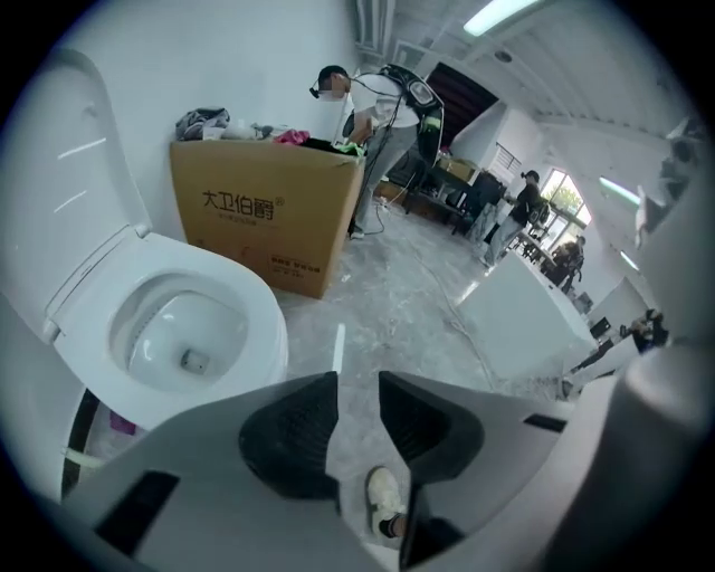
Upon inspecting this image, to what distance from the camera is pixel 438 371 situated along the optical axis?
836 mm

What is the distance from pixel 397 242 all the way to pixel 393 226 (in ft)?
1.606

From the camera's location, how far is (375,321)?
94.9cm

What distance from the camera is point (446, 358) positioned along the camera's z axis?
3.003ft

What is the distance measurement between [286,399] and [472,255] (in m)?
3.177

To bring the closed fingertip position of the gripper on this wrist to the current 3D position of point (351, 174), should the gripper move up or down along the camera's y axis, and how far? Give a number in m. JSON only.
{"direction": "up", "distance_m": 0.422}

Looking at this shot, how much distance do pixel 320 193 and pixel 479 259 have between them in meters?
3.000

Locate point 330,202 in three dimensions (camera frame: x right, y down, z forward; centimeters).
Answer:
(-10.1, -30.4, 55.5)

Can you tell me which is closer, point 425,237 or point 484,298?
point 484,298

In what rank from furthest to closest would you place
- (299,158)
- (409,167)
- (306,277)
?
(409,167) → (306,277) → (299,158)

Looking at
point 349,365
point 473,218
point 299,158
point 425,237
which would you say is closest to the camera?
point 299,158

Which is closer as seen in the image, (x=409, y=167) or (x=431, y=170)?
(x=431, y=170)

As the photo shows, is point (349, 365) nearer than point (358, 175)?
No

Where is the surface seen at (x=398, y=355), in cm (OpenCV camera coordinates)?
(20.5, 35.0, 83.5)

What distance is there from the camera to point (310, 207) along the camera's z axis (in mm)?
566

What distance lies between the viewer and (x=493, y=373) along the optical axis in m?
0.937

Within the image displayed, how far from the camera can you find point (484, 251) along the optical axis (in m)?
2.975

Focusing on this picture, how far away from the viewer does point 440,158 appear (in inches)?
97.98

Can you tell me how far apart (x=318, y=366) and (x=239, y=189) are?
2.577 feet

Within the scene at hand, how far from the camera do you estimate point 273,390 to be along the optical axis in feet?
0.238

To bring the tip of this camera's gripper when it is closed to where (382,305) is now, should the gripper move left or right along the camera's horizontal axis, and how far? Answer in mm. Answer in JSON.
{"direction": "right", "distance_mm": 141}

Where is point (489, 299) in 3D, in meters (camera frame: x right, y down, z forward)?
(1.061, 0.091, 1.172)

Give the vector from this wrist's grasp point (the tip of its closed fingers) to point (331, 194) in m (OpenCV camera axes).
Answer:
(-0.103, -0.376, 0.424)

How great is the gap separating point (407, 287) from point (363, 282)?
0.358 metres

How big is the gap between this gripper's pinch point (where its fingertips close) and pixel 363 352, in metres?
0.728

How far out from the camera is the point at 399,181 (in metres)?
2.902

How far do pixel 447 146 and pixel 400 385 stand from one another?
17.849 feet
